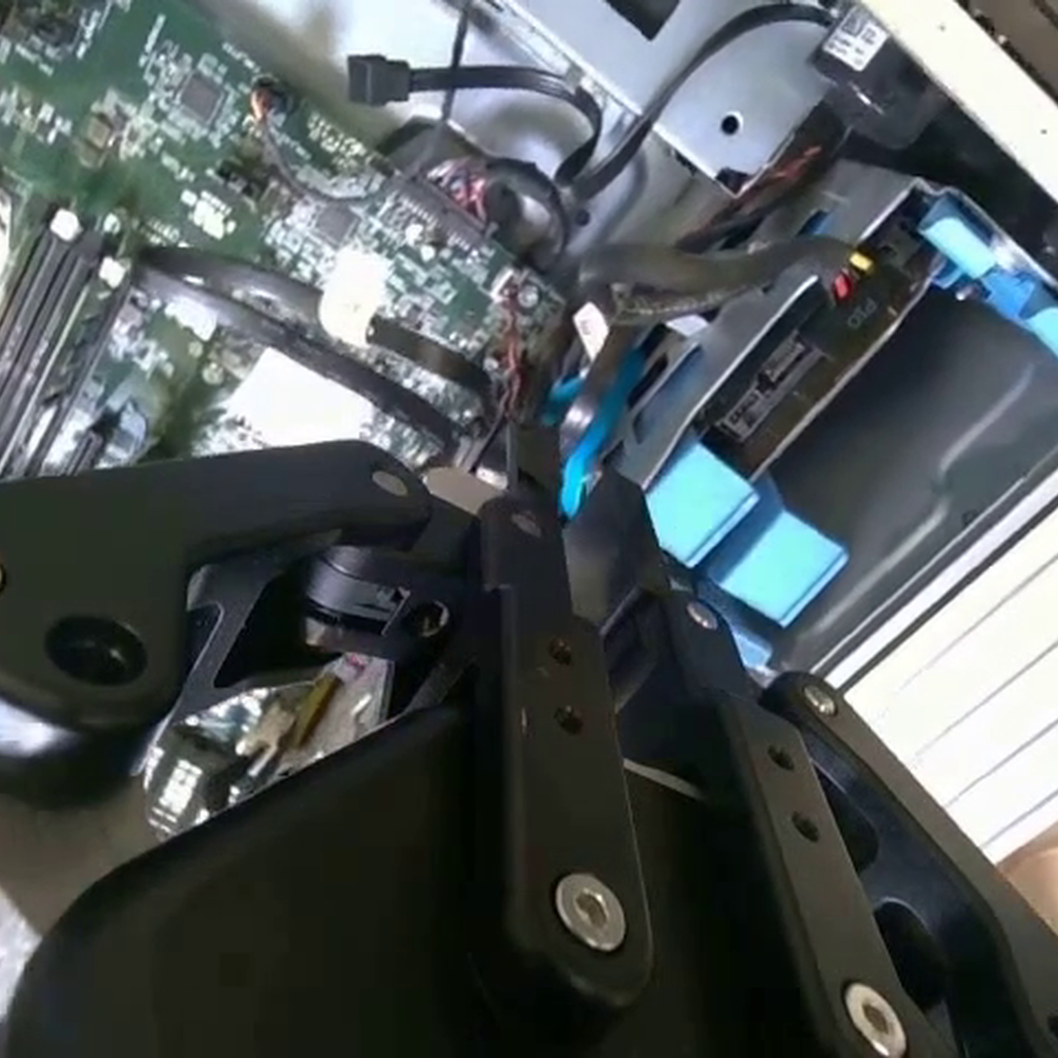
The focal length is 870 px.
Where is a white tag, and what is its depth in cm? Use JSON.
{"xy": [355, 285], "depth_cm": 21.1}
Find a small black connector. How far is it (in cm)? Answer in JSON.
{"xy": [382, 78], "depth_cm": 26.6}
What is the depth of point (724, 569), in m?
0.23
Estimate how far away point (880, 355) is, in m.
0.30
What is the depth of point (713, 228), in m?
0.24
